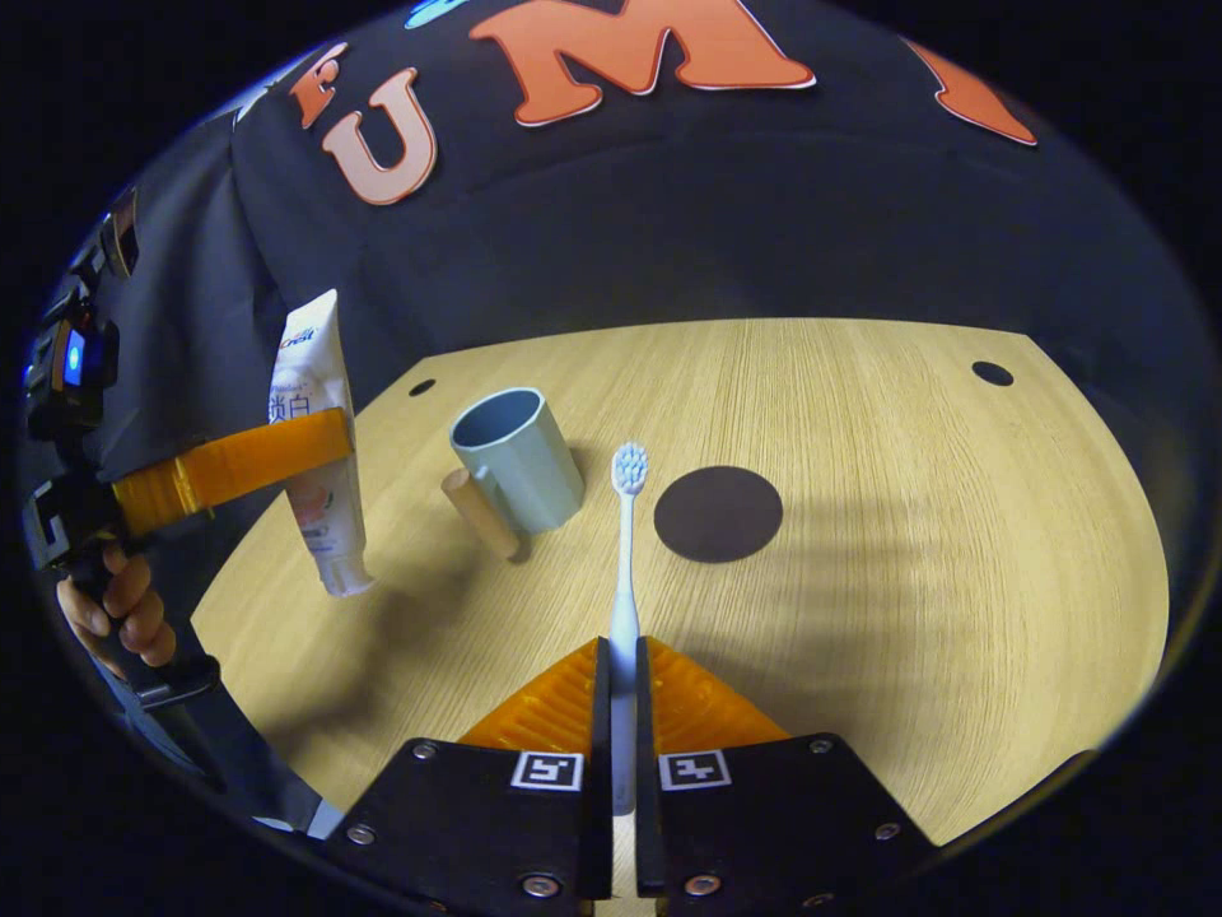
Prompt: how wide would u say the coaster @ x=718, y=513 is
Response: 3.5 inches

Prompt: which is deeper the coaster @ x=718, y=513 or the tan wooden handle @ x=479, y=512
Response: The coaster

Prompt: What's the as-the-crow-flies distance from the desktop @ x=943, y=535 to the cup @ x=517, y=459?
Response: 11.3 inches

